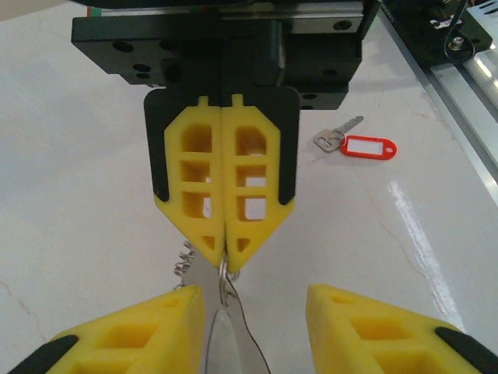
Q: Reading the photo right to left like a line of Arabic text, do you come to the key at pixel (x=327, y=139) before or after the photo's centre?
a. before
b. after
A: a
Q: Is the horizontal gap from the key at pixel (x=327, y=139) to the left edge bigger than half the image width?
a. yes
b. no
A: a
